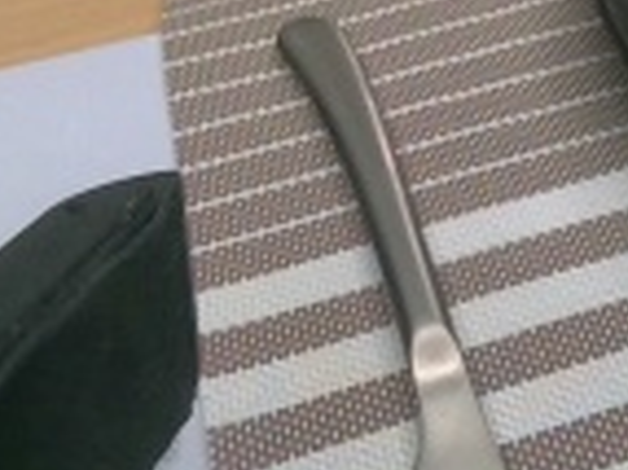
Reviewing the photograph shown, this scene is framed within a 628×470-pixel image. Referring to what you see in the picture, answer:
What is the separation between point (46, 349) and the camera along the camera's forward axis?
0.075 m

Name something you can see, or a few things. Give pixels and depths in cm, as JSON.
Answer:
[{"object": "knife", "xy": [428, 393], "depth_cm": 19.7}]

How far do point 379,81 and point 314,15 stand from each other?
0.114ft

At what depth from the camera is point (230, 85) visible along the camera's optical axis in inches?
10.38

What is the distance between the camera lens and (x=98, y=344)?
0.083 meters

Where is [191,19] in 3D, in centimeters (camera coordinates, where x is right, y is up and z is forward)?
(-3.5, 6.3, 28.4)

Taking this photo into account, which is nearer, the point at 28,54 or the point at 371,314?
the point at 371,314

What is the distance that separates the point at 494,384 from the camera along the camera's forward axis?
0.646 feet

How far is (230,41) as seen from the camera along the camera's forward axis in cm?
27.4

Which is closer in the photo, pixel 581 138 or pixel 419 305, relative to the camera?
pixel 419 305

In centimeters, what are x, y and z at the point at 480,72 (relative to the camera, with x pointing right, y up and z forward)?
(4.4, 4.3, 24.9)

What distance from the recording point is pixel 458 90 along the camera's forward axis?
24.6cm

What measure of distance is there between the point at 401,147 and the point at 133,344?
0.521ft

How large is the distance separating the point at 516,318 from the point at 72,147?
0.126m

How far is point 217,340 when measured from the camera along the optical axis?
217mm

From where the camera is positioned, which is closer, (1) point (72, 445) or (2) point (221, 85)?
(1) point (72, 445)

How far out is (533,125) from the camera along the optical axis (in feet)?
0.769
